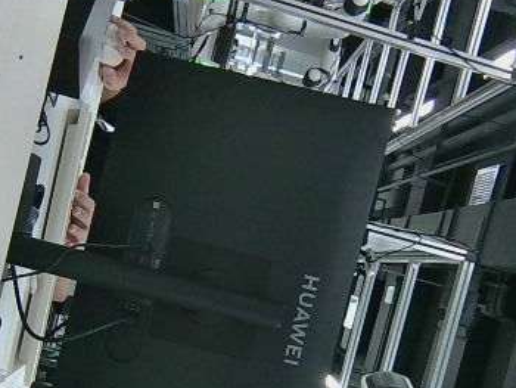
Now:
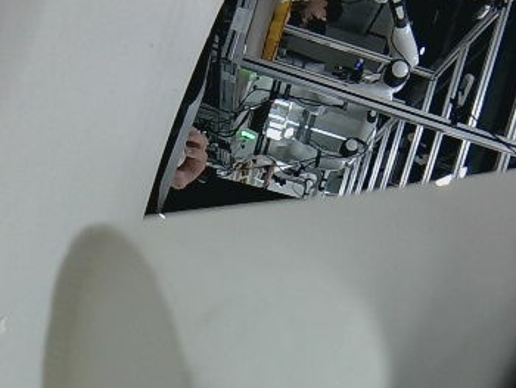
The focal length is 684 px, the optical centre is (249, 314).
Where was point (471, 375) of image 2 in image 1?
out of view
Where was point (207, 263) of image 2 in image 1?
out of view
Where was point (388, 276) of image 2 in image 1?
out of view
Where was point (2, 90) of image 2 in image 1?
out of view
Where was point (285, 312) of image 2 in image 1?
out of view
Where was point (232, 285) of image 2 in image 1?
out of view
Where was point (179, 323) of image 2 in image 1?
out of view
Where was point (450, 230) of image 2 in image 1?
out of view
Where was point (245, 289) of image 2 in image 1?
out of view
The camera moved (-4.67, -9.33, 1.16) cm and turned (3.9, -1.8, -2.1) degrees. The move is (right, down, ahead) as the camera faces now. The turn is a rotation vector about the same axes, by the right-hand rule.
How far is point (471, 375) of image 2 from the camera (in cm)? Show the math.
In image 1: out of view, so can't triangulate
Depth ≈ 12.1 cm
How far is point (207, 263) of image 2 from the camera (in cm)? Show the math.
In image 1: out of view, so can't triangulate
Depth ≈ 11.3 cm
